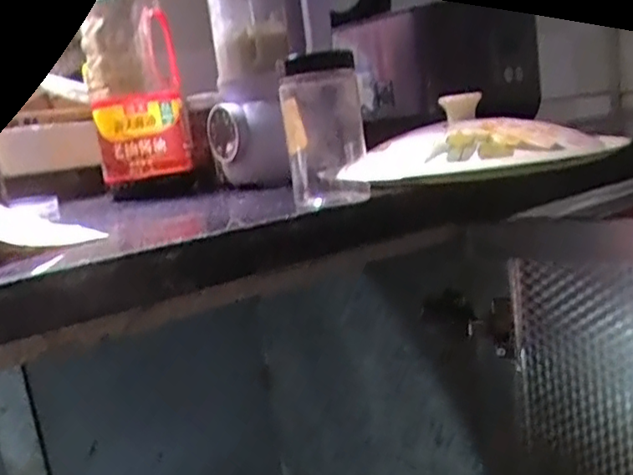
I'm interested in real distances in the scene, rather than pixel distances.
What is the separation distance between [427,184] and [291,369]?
0.48 m

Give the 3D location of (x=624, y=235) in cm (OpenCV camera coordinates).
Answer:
(27.7, -0.2, 56.8)

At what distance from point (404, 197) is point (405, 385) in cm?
32.3

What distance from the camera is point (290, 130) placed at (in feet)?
1.55

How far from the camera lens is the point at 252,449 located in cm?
101.3

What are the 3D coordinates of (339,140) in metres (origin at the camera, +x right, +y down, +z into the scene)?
(0.018, -0.072, 0.474)

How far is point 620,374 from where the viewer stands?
57.1 cm

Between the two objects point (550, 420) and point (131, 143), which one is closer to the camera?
point (550, 420)

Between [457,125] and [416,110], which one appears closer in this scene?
[457,125]

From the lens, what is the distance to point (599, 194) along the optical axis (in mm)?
711

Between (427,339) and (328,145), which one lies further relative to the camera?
(427,339)

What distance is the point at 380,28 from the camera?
0.82 meters

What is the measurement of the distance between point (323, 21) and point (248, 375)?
0.56 metres

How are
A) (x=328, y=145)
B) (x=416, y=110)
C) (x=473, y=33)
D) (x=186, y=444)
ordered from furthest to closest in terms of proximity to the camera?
(x=186, y=444)
(x=416, y=110)
(x=473, y=33)
(x=328, y=145)

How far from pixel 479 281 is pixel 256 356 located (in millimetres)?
447

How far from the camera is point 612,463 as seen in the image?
23.49 inches

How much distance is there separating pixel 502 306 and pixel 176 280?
34.2 cm

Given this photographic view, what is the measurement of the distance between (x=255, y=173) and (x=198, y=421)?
48.0 centimetres

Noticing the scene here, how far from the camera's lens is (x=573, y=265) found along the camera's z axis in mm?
629

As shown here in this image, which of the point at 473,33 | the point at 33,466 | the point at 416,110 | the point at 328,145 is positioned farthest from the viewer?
the point at 33,466

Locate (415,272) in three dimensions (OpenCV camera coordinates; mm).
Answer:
(102, 36, 654)

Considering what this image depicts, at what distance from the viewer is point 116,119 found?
0.69 metres

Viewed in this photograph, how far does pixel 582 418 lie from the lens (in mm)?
595
